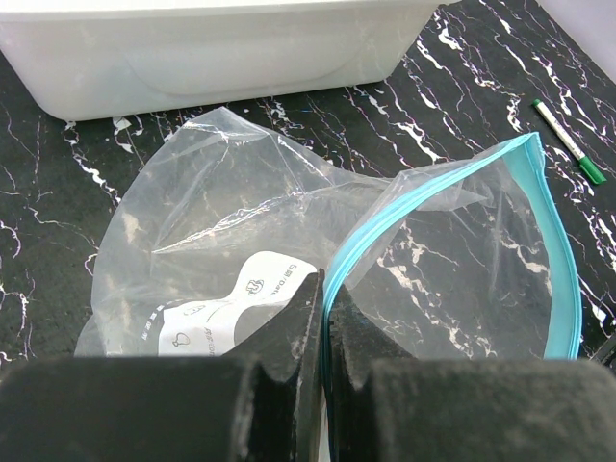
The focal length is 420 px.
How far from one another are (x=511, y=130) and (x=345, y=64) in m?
0.246

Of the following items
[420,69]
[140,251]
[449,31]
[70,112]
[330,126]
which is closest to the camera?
[140,251]

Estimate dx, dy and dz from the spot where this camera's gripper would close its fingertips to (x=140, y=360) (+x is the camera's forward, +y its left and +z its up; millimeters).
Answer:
(-113, 21, 9)

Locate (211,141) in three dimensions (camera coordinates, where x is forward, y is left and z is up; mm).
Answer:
(394, 89, 83)

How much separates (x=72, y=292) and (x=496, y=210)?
415 mm

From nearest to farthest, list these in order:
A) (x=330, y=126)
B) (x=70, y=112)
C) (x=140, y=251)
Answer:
(x=140, y=251), (x=70, y=112), (x=330, y=126)

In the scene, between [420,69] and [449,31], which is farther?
[449,31]

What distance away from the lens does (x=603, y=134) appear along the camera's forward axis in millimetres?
565

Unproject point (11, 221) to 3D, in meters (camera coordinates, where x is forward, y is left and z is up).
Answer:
(0.344, 0.238, 0.007)

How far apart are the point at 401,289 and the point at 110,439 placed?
0.374 meters

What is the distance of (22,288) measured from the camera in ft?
1.069

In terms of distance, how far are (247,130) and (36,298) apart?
0.226 m

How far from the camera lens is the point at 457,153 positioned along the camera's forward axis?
0.485 m

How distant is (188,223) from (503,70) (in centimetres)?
48.7

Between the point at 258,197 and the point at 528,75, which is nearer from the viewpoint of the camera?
the point at 258,197

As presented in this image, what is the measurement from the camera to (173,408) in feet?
0.110

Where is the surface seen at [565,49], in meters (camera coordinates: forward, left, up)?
(0.630, -0.406, 0.287)

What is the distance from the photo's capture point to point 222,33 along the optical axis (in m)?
0.331

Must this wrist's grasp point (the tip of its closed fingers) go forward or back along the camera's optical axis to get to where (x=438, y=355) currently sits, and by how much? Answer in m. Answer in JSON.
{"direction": "forward", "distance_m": 0.222}

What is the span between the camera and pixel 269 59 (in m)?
0.381

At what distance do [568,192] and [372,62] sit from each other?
11.65 inches

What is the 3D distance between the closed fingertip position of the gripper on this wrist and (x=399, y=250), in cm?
26.8

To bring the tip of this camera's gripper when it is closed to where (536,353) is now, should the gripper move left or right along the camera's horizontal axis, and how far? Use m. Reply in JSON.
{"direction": "right", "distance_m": 0.219}

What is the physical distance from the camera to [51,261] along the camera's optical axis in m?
0.338

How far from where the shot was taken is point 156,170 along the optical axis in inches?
14.67

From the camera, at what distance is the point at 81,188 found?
0.368 m
